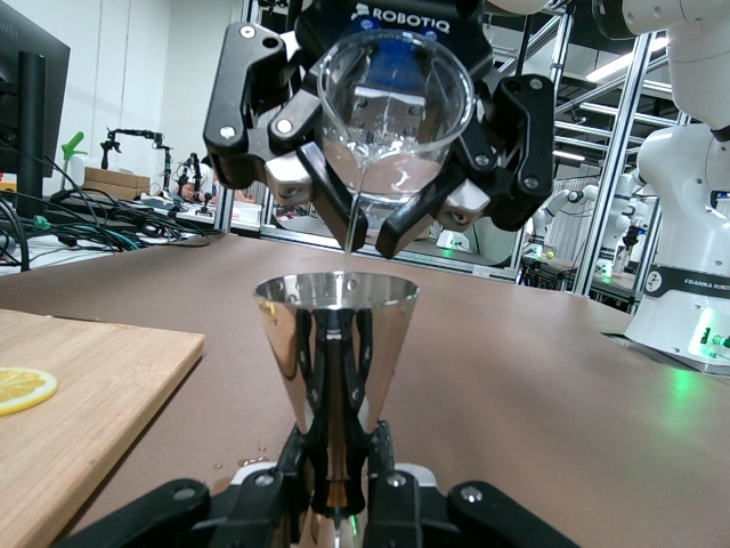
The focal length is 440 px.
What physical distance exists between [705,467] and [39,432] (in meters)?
0.47

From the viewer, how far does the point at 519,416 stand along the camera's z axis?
1.305 ft

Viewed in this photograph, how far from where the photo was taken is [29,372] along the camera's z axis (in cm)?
27.3

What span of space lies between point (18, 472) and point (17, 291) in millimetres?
383

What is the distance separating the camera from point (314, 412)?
0.376 ft

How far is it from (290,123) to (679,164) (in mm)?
786

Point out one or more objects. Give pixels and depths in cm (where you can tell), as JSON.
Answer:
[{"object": "shiny metal cone-shaped measuring cup", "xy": [337, 343], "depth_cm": 10.5}, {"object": "clear glass beaker", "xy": [395, 107]}]

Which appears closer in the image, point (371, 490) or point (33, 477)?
point (371, 490)

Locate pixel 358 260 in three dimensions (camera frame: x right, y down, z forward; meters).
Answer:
(-0.031, -0.055, 1.356)

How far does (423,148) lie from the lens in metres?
0.17

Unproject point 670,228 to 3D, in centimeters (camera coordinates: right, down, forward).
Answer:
(51.6, -8.6, 75.0)

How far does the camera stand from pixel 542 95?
214mm

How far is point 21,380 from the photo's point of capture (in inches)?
10.30

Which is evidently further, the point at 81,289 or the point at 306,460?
the point at 81,289

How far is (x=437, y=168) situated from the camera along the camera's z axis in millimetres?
191

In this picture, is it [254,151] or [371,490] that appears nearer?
[371,490]

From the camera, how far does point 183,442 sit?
266mm

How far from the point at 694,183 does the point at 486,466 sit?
679 millimetres
